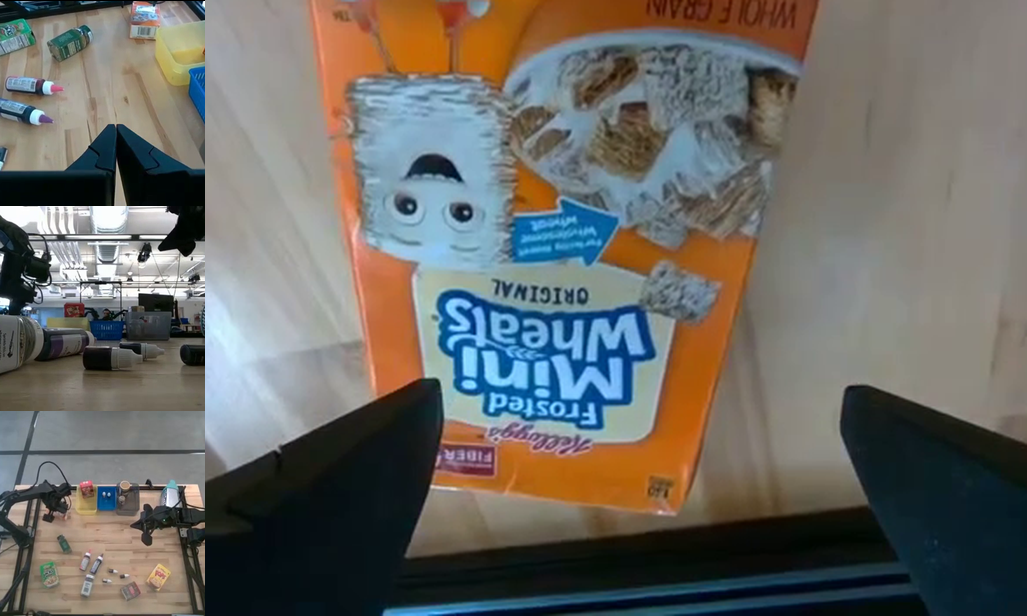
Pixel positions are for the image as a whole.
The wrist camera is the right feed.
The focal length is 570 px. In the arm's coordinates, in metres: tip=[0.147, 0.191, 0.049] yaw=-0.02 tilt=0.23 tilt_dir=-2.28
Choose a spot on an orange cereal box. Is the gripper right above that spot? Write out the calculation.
Orange cereal box: at (561, 250)
Where the gripper would land: (649, 369)
Gap right in the image: about -0.018 m
Gap up in the image: about 0.029 m
Image right, in the arm's axes = (cos(yaw), sin(yaw)) = (cos(-0.02), sin(-0.02)) = (1.000, -0.020)
Image up, in the arm's axes = (-sin(yaw), cos(yaw)) = (0.020, 1.000)
Move = gap right * image right + gap up * image up = -0.018 * (1.000, -0.020) + 0.029 * (0.020, 1.000) = (-0.017, 0.029) m
New position = tip + move = (0.147, 0.191) + (-0.017, 0.029) = (0.130, 0.220) m
Distance to move = sqrt((-0.017)^2 + 0.029^2) = 0.034 m
Lined up (within 0.02 m)? 0.034 >= 0.02, so no
